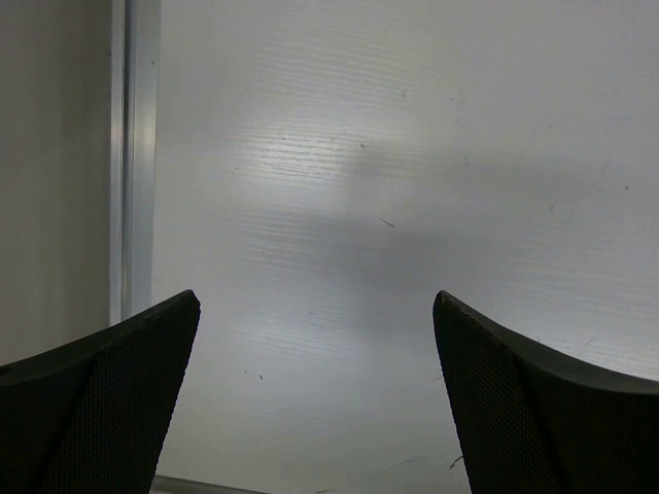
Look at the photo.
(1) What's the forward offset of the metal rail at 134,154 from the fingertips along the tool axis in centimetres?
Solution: For the fingertips to be even with the metal rail at 134,154, the arm must advance 16.7 cm.
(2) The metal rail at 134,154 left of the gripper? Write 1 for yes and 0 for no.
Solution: 1
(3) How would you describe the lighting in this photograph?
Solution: The lighting is rather dim and uneven, with a soft glare on the pale surface.
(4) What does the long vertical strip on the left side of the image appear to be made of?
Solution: It appears to be made of metal, possibly aluminium.
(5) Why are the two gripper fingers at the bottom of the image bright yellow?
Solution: The two gripper fingers are not yellow; they are black.
